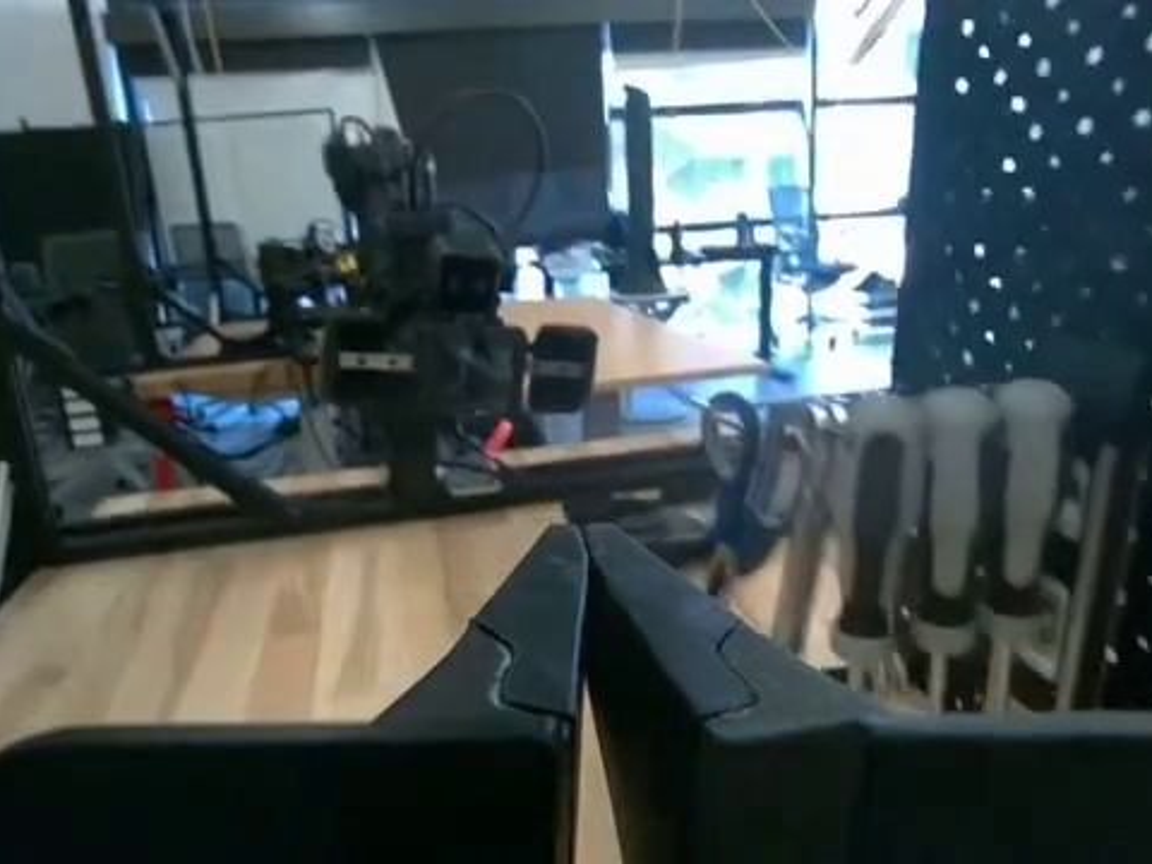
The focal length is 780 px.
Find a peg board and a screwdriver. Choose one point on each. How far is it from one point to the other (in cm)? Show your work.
Peg board: pixel (1105, 200), depth ~ 29.8 cm
Screwdriver: pixel (956, 406), depth ~ 27.3 cm
Gap in the image plane ~ 10.8 cm
Depth gap = 29.8 - 27.3 = 2.5 cm
Total distance = sqrt(gap in the image plane**2 + depth gap**2) = sqrt(10.8**2 + 2.5**2) = 11.1 cm
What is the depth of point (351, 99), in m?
4.316
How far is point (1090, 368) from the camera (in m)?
0.283
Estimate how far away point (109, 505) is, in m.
0.839
